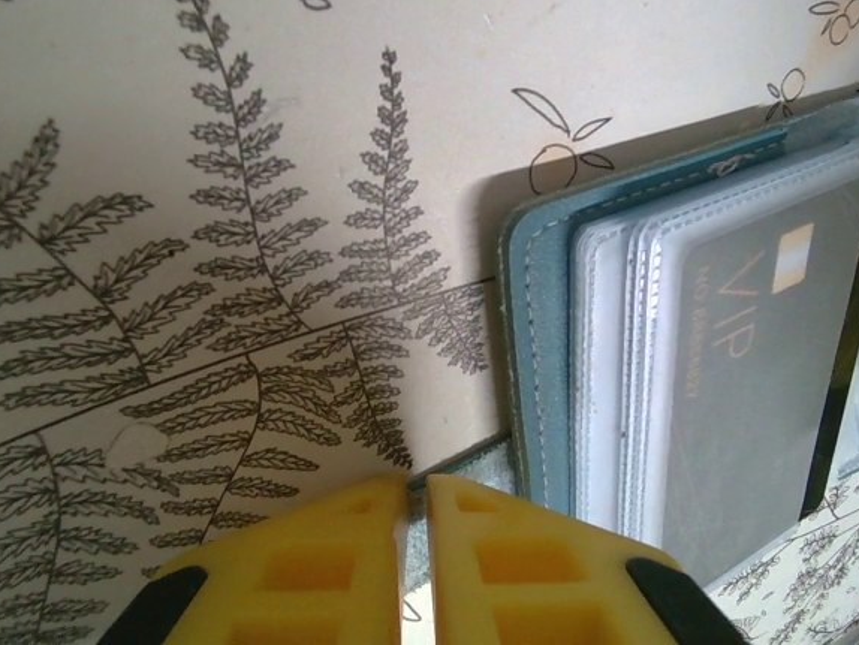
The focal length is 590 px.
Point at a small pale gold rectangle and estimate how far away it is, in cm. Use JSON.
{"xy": [789, 256], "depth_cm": 9.6}
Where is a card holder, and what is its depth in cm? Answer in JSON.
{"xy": [537, 361], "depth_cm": 8.9}
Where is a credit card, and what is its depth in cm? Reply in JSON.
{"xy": [759, 421], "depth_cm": 11.1}
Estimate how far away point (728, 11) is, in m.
0.089
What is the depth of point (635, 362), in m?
0.090
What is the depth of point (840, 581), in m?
0.198
